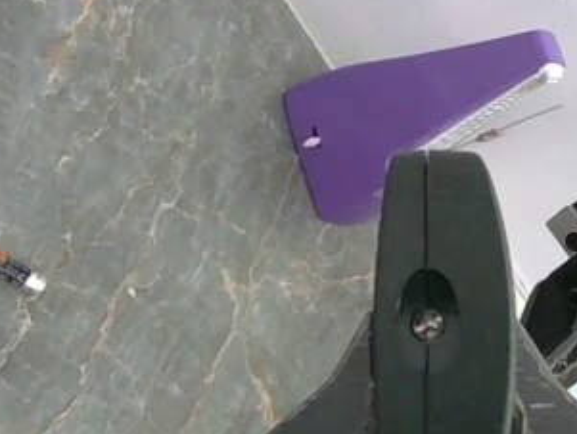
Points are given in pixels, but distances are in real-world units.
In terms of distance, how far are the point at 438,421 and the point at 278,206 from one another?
0.52m

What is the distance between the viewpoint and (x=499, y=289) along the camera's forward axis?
7.5 centimetres

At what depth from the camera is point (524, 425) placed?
9.0cm

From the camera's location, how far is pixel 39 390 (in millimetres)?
419

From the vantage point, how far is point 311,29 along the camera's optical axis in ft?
2.31

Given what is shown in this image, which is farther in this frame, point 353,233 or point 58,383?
point 353,233

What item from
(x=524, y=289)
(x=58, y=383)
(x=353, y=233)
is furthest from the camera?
(x=524, y=289)

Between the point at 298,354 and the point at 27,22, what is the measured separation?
256 mm

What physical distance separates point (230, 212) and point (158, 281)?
0.270ft

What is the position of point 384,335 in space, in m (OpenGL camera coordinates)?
(0.009, -0.011, -0.078)

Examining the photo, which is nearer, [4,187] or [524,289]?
[4,187]

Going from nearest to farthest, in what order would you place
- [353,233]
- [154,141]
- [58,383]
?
[58,383] → [154,141] → [353,233]

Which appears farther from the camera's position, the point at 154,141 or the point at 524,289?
the point at 524,289

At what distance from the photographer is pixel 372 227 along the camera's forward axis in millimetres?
670

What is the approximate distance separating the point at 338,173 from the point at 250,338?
149mm

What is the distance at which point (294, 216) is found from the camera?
0.60 m

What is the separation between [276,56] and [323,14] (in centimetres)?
8.4

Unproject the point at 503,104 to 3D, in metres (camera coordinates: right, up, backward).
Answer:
(0.148, 0.077, -0.552)

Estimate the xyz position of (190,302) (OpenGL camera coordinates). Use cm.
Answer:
(-5.4, -5.0, -50.6)

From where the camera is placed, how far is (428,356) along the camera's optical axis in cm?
7.5

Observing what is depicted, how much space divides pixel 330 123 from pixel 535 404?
529mm

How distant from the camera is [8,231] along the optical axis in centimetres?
43.8

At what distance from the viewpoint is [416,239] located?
7.9 centimetres
